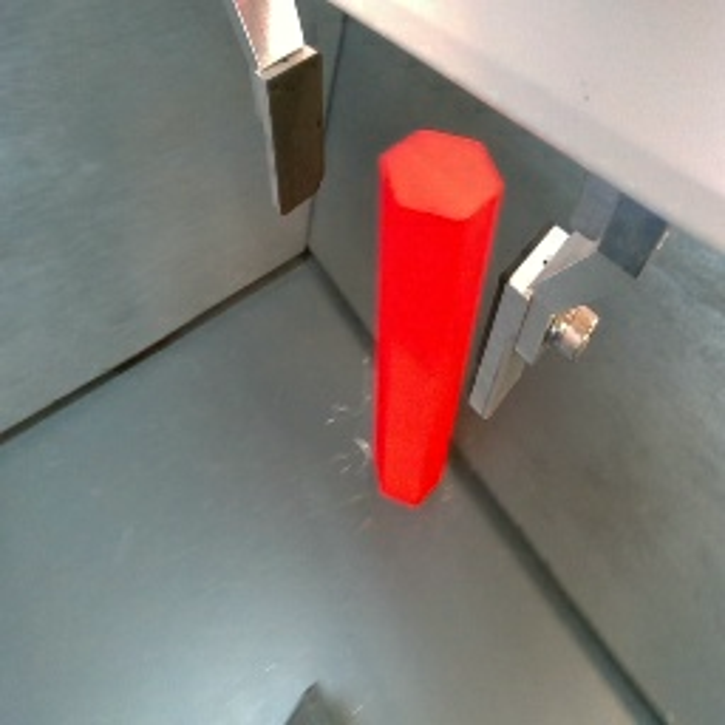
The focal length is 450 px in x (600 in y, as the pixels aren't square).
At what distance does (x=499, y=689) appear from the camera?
0.209 meters

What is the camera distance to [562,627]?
8.71 inches

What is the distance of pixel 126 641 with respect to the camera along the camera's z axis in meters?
0.221

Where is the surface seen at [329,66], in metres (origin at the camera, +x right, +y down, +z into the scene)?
(-0.019, -0.175, 0.344)

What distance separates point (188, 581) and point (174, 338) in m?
0.135

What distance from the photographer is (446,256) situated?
14.6 cm

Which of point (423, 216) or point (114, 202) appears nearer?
point (423, 216)

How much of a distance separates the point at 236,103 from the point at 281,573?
24.3 cm

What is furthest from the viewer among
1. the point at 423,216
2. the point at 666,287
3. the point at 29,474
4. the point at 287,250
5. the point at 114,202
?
the point at 287,250

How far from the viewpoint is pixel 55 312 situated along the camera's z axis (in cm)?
27.9

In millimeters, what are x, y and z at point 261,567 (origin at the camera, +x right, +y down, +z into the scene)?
(-49, 82, 238)

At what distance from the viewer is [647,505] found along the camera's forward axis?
0.664 feet

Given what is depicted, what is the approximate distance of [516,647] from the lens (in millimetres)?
218

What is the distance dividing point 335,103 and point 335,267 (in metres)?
0.099

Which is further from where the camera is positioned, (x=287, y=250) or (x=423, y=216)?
(x=287, y=250)

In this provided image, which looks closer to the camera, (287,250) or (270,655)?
(270,655)

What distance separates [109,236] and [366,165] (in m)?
0.178

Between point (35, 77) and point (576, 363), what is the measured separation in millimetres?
336

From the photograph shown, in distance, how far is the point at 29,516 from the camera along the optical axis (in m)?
0.253

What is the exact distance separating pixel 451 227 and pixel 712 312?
0.141m

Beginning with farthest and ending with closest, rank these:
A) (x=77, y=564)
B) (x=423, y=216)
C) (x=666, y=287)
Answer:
(x=77, y=564) > (x=666, y=287) > (x=423, y=216)

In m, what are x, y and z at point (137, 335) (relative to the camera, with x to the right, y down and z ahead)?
(-0.147, -0.015, 0.300)

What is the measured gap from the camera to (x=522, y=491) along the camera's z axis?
235 millimetres
